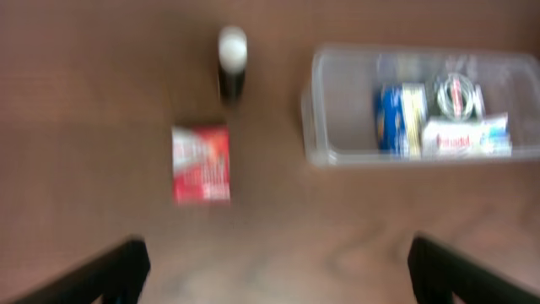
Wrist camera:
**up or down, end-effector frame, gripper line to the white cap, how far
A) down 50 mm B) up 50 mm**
B

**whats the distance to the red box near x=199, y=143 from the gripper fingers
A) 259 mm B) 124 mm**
A

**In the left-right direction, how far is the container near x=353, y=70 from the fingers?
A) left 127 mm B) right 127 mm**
B

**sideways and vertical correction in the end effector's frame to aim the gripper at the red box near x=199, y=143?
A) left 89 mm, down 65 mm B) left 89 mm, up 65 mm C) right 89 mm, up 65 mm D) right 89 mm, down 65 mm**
A

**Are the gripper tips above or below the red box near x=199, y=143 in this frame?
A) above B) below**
B

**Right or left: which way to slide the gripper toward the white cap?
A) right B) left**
B

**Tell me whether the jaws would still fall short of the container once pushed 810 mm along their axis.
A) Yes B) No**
B

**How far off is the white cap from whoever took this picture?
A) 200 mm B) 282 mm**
B

